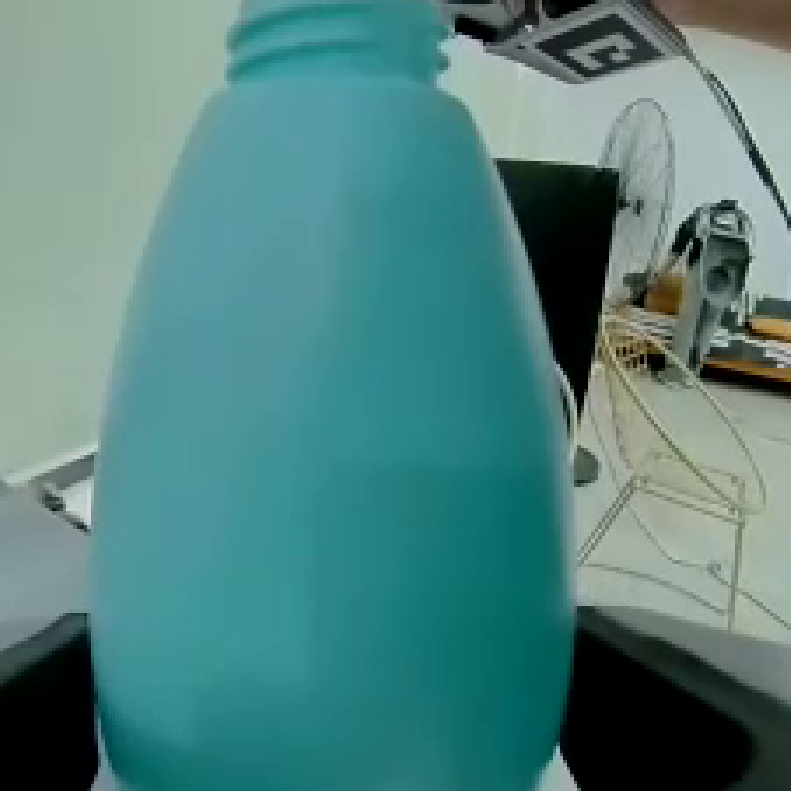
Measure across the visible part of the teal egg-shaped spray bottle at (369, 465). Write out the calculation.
Real size ≈ 7.2 cm
Endpoints: (99, 465), (565, 465)
Size in the image = 565 − 99 = 466 px
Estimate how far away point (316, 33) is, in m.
0.075
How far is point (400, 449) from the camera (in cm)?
6.6
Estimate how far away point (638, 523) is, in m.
1.630
